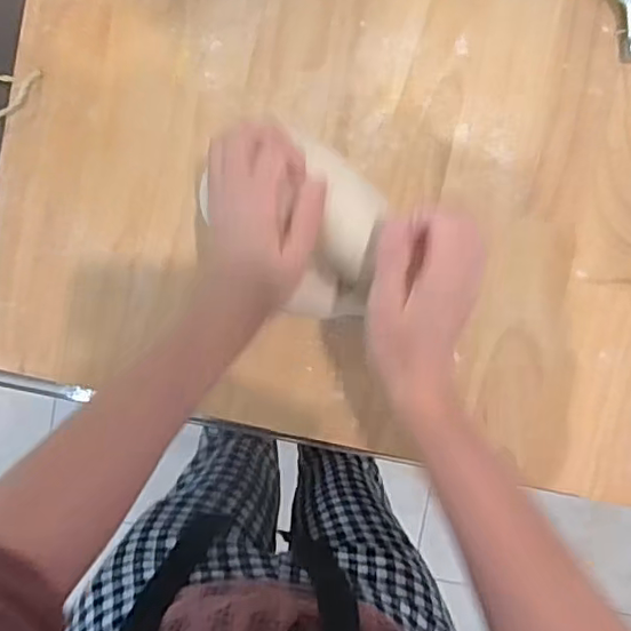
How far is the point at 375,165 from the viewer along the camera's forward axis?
55.2cm

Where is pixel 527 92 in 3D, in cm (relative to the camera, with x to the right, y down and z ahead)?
(17.6, -18.7, 54.3)

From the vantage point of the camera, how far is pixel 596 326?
57.3cm

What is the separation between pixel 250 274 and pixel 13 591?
0.703 ft

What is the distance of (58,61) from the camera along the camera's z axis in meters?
0.54

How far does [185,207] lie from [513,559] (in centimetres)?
36.4

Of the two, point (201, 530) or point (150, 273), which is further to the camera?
point (201, 530)

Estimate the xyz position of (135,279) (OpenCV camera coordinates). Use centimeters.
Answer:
(-15.6, -3.2, 56.4)

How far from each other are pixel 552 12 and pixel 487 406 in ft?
1.10

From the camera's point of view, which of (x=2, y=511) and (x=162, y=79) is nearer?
(x=2, y=511)

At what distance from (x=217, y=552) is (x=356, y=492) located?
0.787 feet

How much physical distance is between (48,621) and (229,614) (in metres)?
0.16

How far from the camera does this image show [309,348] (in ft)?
1.89

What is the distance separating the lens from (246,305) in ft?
1.41

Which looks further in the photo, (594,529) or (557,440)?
(594,529)

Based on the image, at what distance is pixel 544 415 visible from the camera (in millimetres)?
585

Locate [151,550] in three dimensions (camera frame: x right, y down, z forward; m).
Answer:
(-0.151, 0.212, 0.613)

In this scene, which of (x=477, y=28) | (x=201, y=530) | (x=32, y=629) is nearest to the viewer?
(x=32, y=629)

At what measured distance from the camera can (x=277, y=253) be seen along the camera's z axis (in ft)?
1.39

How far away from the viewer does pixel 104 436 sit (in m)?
0.38

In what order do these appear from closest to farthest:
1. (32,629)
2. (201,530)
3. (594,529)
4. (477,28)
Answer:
(32,629) < (477,28) < (201,530) < (594,529)

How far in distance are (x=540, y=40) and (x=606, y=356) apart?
27.2cm

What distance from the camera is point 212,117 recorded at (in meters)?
0.55
